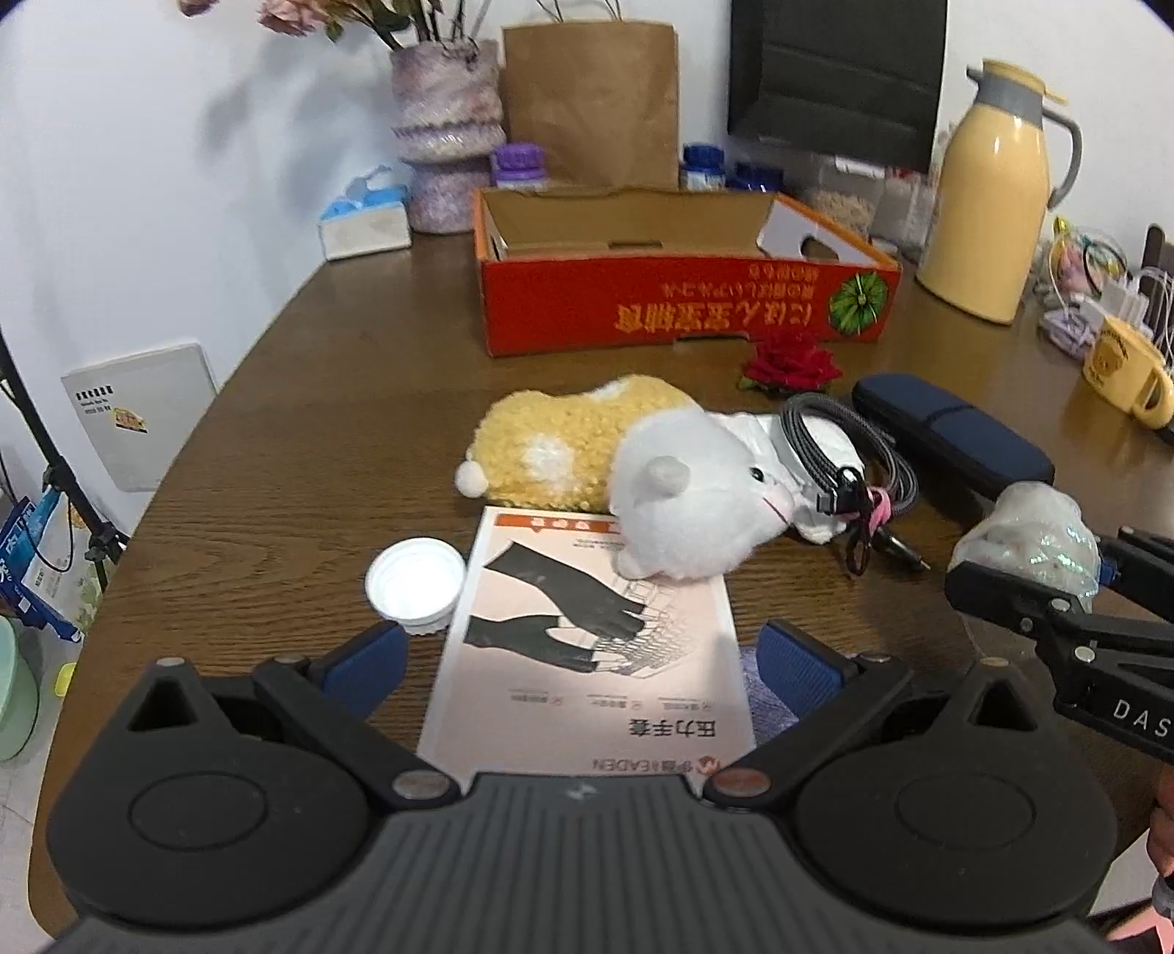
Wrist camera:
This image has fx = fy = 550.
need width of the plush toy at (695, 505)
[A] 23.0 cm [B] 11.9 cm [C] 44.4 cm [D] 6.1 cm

D

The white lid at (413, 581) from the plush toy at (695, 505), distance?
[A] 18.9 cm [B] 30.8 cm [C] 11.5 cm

C

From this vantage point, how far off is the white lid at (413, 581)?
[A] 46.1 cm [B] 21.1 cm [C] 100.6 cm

B

